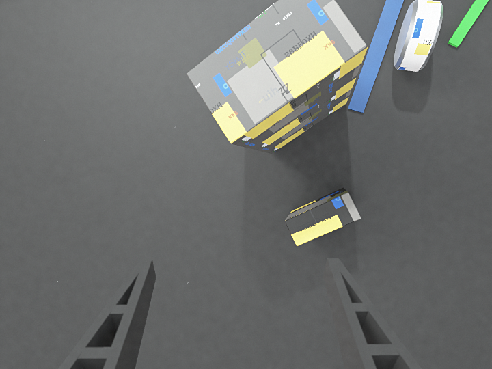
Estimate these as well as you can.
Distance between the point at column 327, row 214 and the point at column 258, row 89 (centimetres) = 20.3
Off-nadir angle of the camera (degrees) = 14
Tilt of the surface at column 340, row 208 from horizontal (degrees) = 0
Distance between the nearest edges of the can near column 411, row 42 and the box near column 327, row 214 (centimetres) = 17.9
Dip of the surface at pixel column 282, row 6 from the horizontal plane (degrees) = 0
